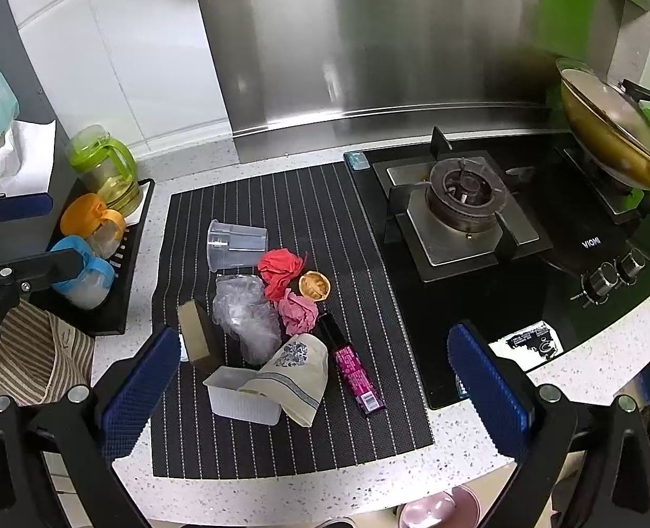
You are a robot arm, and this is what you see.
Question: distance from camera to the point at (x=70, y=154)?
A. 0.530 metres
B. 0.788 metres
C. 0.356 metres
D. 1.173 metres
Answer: C. 0.356 metres

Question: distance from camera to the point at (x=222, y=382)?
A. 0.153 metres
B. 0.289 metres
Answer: B. 0.289 metres

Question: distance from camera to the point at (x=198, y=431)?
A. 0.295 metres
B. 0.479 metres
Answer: A. 0.295 metres

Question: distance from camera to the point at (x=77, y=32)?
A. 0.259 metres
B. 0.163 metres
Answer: A. 0.259 metres

